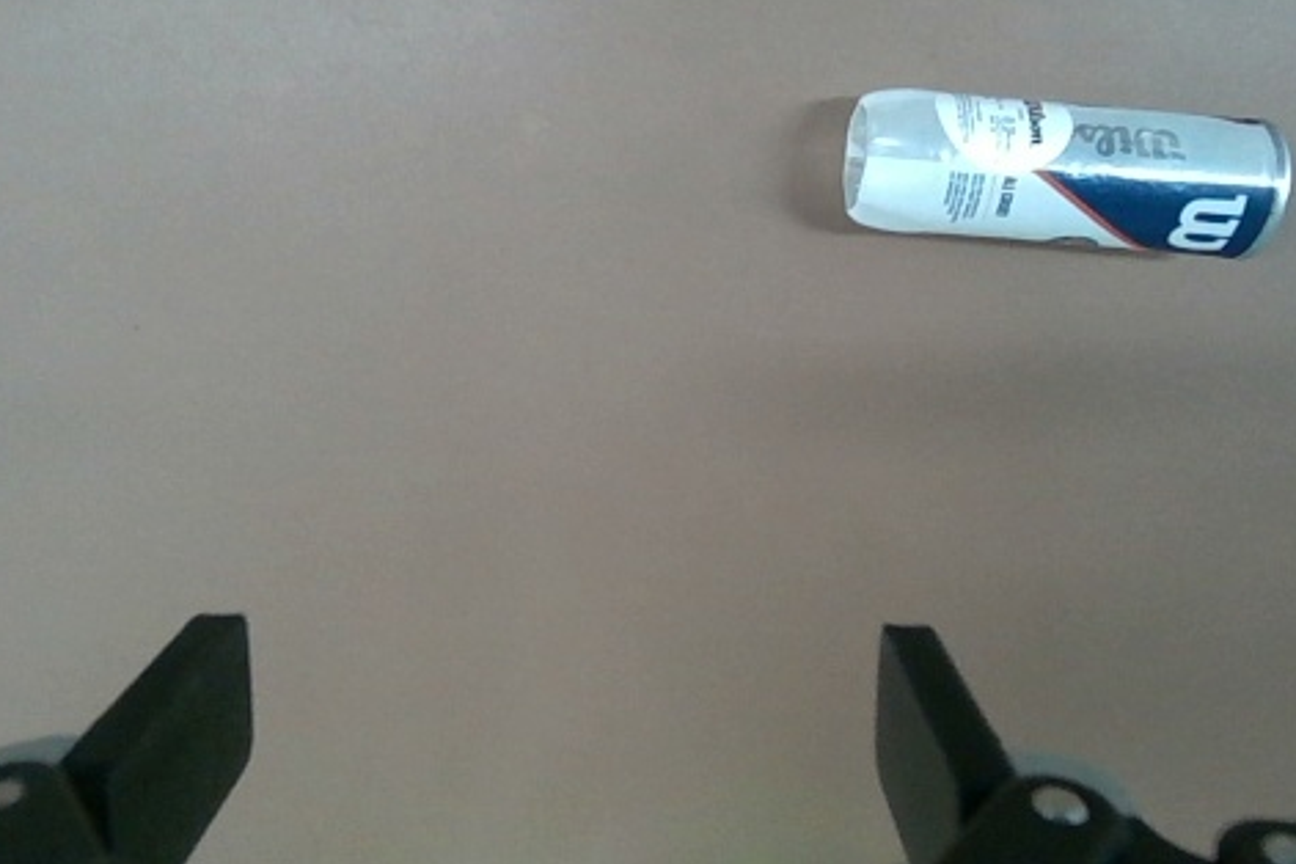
Edge to edge, the can spans 7.0 centimetres.
Tip to tip, the can measures about 22.4 centimetres.
